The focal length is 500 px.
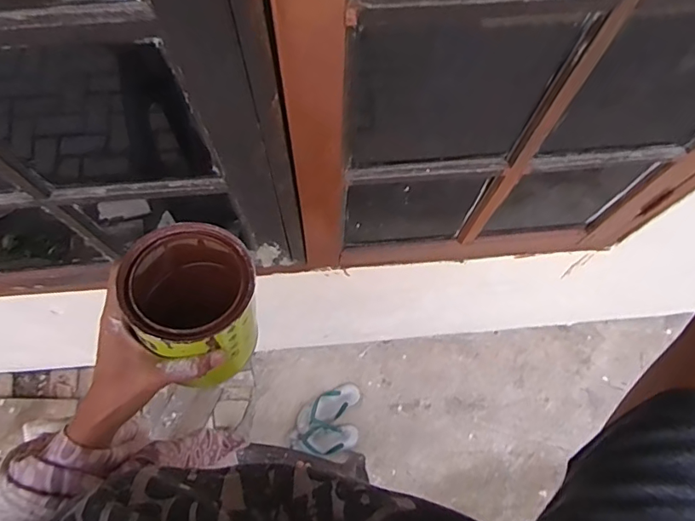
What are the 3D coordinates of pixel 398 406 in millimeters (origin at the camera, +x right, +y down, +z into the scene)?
(187, 538, 1846)

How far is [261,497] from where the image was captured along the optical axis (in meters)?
0.331

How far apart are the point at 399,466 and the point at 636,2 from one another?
1647 millimetres

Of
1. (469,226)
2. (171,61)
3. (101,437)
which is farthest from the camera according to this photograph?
(469,226)

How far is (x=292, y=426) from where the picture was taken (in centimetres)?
180.3

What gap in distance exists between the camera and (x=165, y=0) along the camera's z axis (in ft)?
1.298

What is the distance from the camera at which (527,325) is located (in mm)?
1902

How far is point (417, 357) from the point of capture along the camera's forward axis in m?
1.909

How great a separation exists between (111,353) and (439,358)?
5.363 feet

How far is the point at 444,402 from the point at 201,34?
167.2cm

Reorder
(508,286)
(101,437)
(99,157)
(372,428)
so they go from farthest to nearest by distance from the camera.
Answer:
(99,157) > (372,428) > (508,286) > (101,437)

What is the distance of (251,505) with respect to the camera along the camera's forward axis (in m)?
0.324

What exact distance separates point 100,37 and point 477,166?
0.474 m

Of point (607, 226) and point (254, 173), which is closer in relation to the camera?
point (254, 173)

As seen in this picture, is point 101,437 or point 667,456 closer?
point 667,456

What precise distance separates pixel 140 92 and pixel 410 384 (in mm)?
1370

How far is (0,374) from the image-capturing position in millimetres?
1747

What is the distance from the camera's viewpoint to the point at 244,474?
369mm

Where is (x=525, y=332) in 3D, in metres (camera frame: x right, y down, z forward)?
(0.681, 0.276, 1.924)

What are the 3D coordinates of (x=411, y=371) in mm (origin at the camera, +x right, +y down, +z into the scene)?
(243, 420, 1897)

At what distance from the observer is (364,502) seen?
0.292 meters

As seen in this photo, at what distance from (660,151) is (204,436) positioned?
0.719 metres
